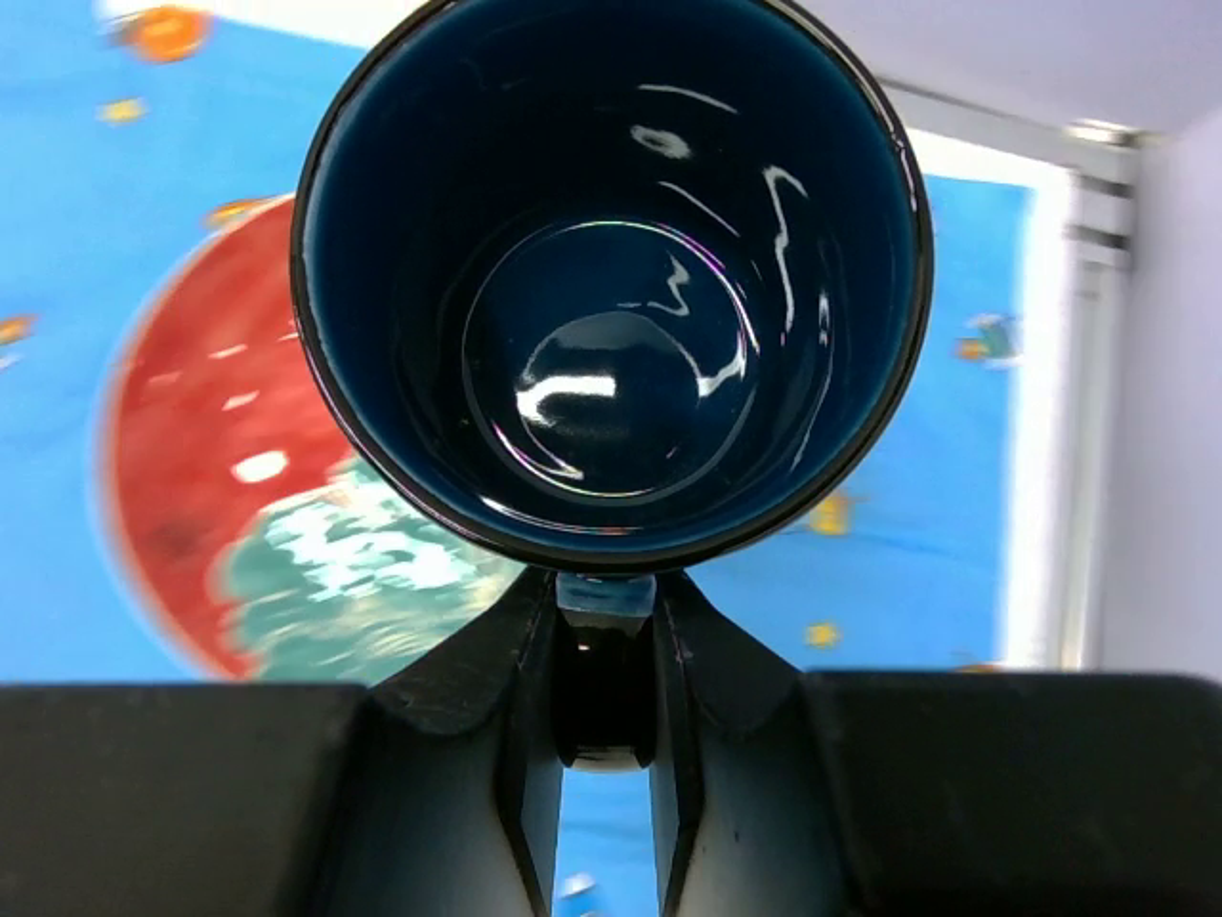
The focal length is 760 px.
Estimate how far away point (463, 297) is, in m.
0.148
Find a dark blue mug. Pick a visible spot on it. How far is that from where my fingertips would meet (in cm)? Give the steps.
Where the fingertips would meet: pixel (604, 561), depth ≈ 14.9 cm
Dark blue mug: pixel (613, 239), depth ≈ 15.3 cm
Ahead = object depth - fingertip depth = 15.3 - 14.9 = 0.4 cm
Right of the fingertips ≈ 0.2 cm
Down from the fingertips ≈ -6.5 cm
Straight-line distance = √(ahead² + right² + down²) = √(0.4² + 0.2² + (-6.5)²) = 6.5 cm
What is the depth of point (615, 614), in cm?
11.4
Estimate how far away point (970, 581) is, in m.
0.333
